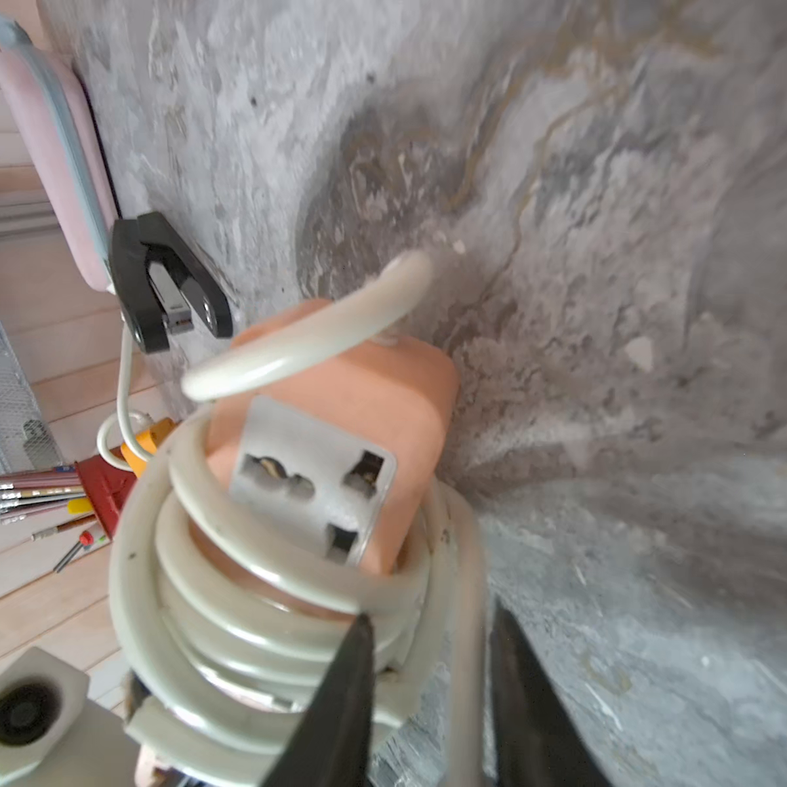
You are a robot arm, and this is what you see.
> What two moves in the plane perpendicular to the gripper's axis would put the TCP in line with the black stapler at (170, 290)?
left: 0.152 m, up: 0.023 m
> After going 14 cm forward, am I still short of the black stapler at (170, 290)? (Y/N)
Y
